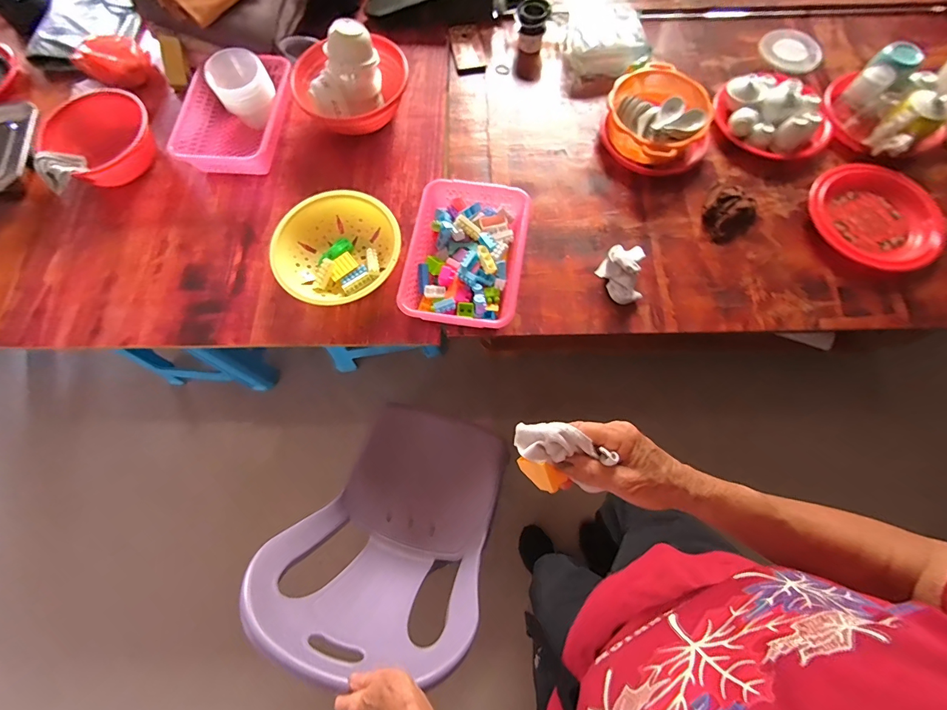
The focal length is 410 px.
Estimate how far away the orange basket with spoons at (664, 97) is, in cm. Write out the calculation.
Edges: (606, 114), (713, 114)
Actual span ~ 23.6 cm
Span in pixels = 713 - 606 = 107 px
Depth = focal length * actual span / span in pixels = 410 * 23.6 / 107 = 90.4 cm
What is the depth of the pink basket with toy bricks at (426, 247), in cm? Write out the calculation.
Edges: (477, 182), (455, 325)
Actual span ~ 29.0 cm
Span in pixels = sqrt((477 - 455)**2 + (325 - 182)**2) = 145 px
Depth = focal length * actual span / span in pixels = 410 * 29.0 / 145 = 82.0 cm
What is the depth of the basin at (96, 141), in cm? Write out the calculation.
Edges: (36, 142), (156, 142)
Actual span ~ 27.4 cm
Span in pixels = 156 - 36 = 120 px
Depth = focal length * actual span / span in pixels = 410 * 27.4 / 120 = 93.6 cm
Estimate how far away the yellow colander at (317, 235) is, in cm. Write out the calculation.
Edges: (268, 249), (401, 249)
Actual span ~ 27.1 cm
Span in pixels = 401 - 268 = 133 px
Depth = focal length * actual span / span in pixels = 410 * 27.1 / 133 = 83.5 cm
